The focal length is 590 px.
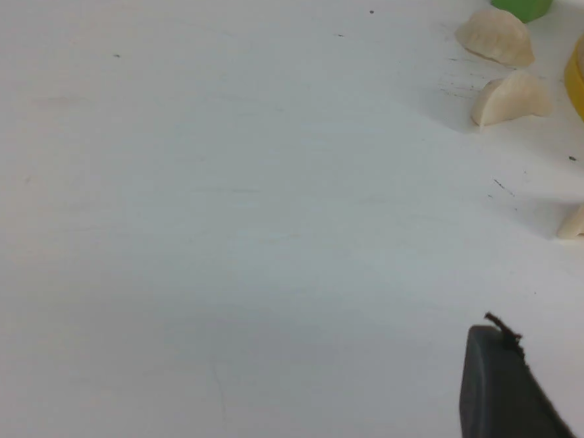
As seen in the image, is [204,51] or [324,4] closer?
[204,51]

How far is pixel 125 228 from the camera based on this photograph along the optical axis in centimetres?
25.7

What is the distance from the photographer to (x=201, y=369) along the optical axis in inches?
8.51

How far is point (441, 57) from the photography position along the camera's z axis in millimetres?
403

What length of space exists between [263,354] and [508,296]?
115mm

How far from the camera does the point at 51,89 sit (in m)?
0.31

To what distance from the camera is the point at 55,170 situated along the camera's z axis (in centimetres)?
27.4

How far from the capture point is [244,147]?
305mm

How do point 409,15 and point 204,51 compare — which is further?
point 409,15

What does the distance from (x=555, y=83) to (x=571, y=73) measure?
12 millimetres

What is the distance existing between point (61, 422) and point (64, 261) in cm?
6.7

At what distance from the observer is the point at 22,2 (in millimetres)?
365

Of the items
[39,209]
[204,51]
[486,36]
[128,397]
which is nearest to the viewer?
[128,397]

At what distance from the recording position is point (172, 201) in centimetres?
27.2

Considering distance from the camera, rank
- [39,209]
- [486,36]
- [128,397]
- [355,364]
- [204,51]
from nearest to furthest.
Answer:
[128,397] < [355,364] < [39,209] < [204,51] < [486,36]

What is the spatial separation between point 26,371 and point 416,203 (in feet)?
0.61

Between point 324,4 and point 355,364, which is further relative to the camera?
point 324,4

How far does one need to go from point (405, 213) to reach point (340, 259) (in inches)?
1.91

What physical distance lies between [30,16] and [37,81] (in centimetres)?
6.6

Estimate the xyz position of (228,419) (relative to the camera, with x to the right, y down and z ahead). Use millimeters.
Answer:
(-21, 69, 205)

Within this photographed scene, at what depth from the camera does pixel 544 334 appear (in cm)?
25.0

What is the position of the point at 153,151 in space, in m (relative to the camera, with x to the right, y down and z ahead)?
(-0.067, -0.033, 0.292)

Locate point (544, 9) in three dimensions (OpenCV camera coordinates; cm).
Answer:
(20.2, -16.8, 46.9)
